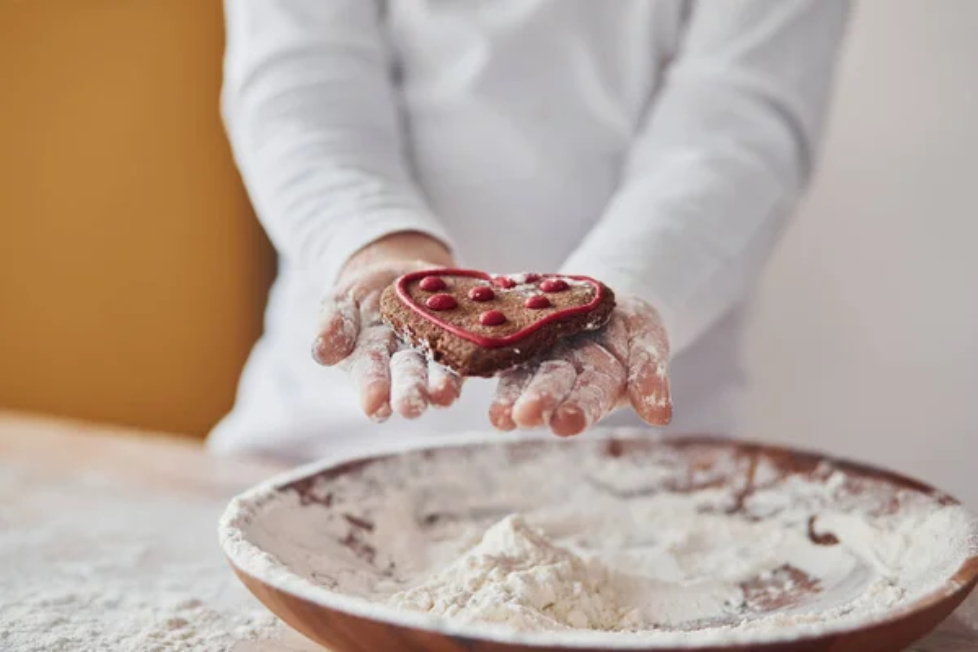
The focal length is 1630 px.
- What is the depth value of the spot at (x=615, y=75)? Answer in cm. Leave out the unit.
= 91.5
- Is the spot at (x=814, y=64) nearer to the camera than the heart-shaped cookie, or the other way round?
= heart-shaped cookie
- Less than 200 cm between the lens and the spot at (x=480, y=173)?
= Yep
- Could you estimate how far the spot at (x=807, y=95) is from the camera? Answer in cm. Leave out the unit.
= 88.7
- Measure the straight-line distance from the spot at (x=814, y=64) to the heart-shaped cookie at pixel (x=491, y=315). Answer in cm. Leave out the unit.
= 31.4
